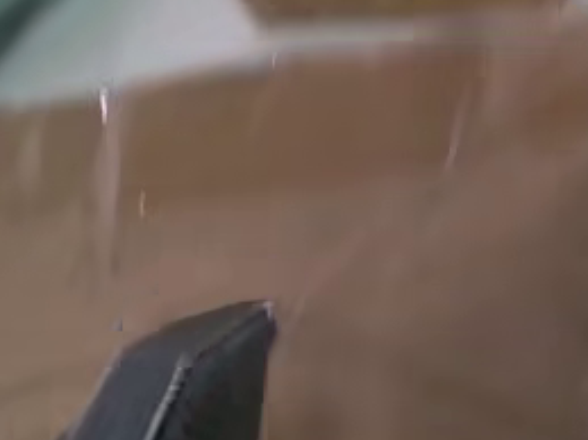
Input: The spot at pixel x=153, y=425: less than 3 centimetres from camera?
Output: nope
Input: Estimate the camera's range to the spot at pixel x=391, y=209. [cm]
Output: Its depth is about 13.3 centimetres.
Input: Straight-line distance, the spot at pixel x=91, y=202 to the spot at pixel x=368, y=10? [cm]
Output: Around 15.0 centimetres, point to point.
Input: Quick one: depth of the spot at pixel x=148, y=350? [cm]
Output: I'd estimate 8.1 centimetres.
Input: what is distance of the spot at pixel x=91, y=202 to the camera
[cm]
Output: I'd say 17.6 centimetres.
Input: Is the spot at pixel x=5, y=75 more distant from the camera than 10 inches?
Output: yep
